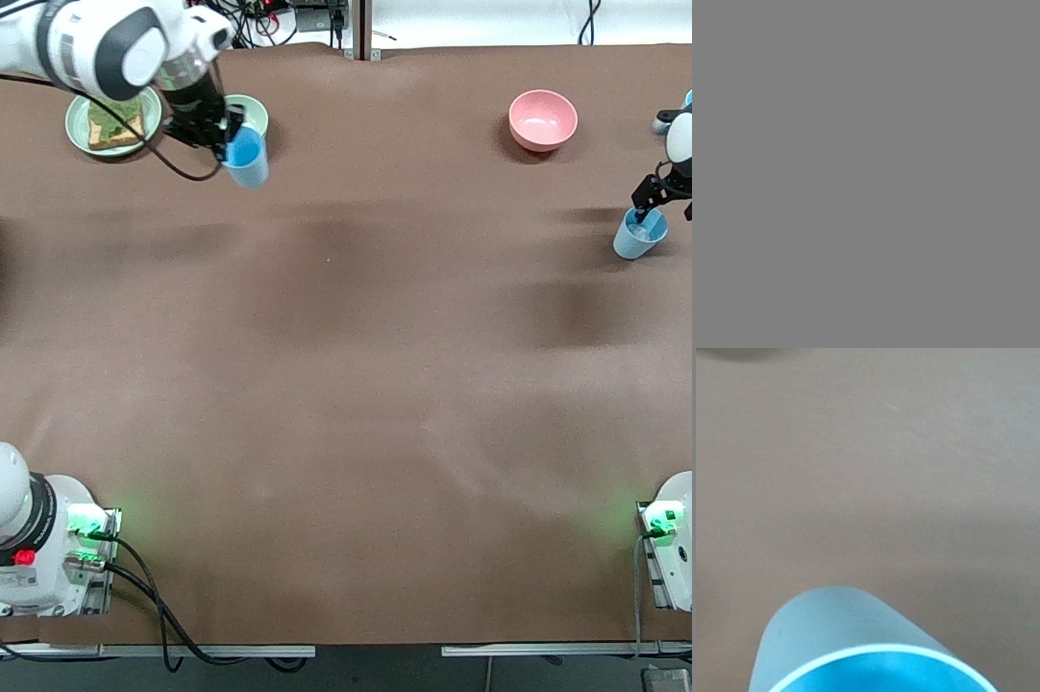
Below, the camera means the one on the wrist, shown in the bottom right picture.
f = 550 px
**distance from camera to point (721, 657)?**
36.0 centimetres

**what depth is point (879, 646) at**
13.7 centimetres

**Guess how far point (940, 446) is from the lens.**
38.5 centimetres

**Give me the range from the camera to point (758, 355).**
34.7 centimetres

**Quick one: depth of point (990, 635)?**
40.9 centimetres

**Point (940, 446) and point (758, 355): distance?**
13.4 centimetres

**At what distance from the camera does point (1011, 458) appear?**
39.9 centimetres

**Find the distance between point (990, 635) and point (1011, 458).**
12.6 centimetres

